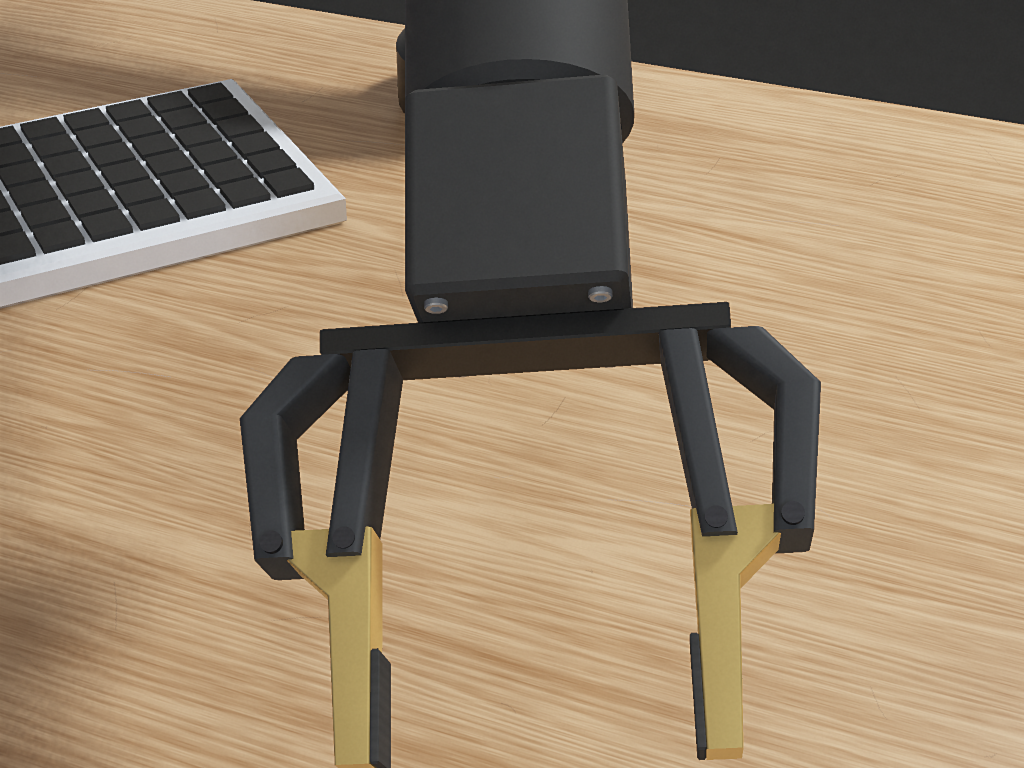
What is the depth value of the surface at x=335, y=554? -> Roughly 326 millimeters.
Is the surface at x=285, y=265 located more distant from the camera compared to the surface at x=246, y=463? (Y/N) -> Y.
So how far away from us is the surface at x=1006, y=678 in this picture? -> Roughly 452 millimeters.
